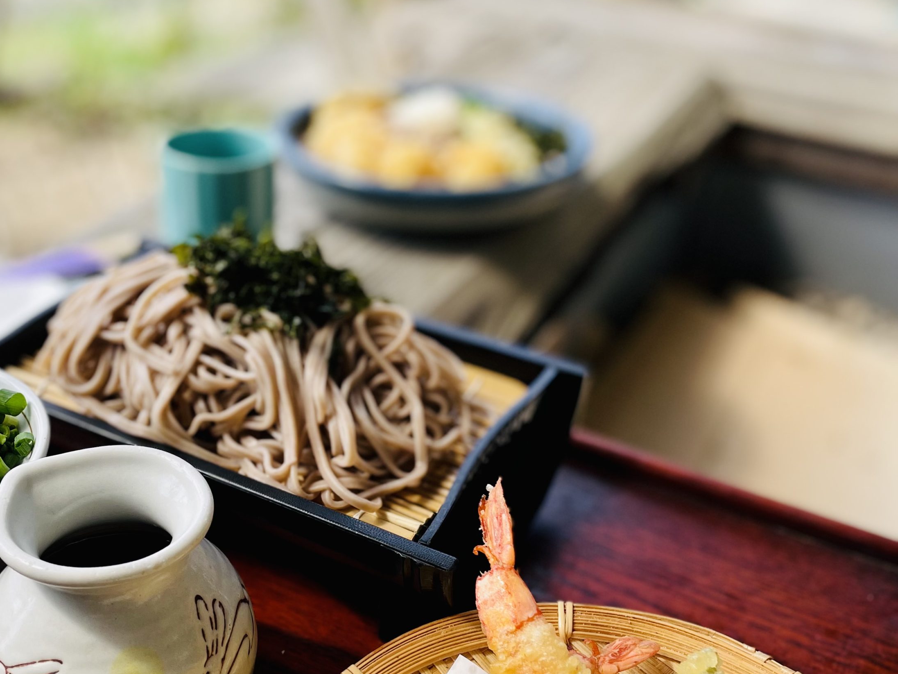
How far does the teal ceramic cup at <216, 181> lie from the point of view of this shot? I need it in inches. 26.6 in
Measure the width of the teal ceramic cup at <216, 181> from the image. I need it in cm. 7.2 cm
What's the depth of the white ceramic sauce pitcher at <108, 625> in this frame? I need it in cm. 40.8 cm
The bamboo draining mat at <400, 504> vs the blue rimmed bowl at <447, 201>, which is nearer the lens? The bamboo draining mat
